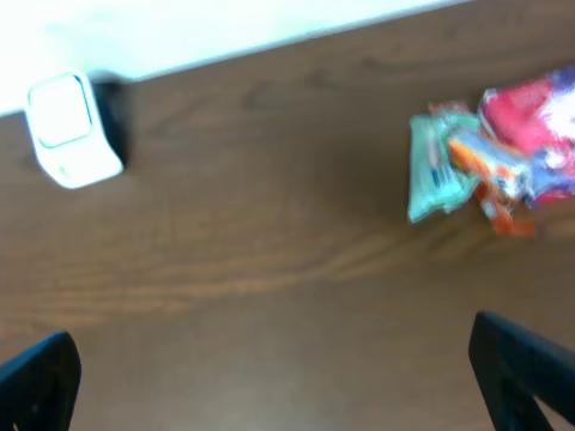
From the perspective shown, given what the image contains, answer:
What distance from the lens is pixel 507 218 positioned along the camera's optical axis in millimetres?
402

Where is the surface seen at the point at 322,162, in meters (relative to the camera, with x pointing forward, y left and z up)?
(0.476, -0.042, 0.065)

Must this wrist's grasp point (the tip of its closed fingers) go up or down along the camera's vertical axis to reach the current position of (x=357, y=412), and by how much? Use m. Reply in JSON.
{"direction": "down", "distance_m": 0.150}

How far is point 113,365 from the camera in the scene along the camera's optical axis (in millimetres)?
408

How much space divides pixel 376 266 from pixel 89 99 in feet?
1.270

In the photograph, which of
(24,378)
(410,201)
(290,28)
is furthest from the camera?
(290,28)

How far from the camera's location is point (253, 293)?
0.422 m

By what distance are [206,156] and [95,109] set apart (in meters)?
0.144

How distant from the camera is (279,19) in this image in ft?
1.683

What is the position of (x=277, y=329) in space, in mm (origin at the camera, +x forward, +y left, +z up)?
(404, 11, -119)

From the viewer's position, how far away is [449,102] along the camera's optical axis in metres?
0.487

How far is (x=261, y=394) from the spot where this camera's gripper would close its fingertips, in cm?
32.1

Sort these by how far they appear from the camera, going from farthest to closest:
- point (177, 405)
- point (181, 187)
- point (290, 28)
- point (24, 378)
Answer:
1. point (290, 28)
2. point (181, 187)
3. point (177, 405)
4. point (24, 378)

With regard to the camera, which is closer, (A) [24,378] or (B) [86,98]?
(A) [24,378]

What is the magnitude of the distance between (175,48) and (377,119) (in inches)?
11.35

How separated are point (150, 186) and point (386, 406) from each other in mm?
367

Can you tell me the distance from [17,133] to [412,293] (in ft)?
1.932

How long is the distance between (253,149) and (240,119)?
0.173 feet

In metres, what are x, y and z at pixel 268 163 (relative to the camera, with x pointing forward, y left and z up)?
(0.484, 0.024, 0.065)

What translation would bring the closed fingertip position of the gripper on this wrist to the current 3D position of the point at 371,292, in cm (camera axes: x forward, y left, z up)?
(31.4, -9.3, -4.5)

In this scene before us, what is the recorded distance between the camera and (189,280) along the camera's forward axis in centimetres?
43.6

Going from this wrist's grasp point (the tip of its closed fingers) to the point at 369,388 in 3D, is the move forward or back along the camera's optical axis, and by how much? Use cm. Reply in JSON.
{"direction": "forward", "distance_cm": 27.9}

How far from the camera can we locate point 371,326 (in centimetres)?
39.6

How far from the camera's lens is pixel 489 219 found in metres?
0.424

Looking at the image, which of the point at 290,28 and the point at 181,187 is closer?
the point at 181,187

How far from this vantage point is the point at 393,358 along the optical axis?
1.253 feet
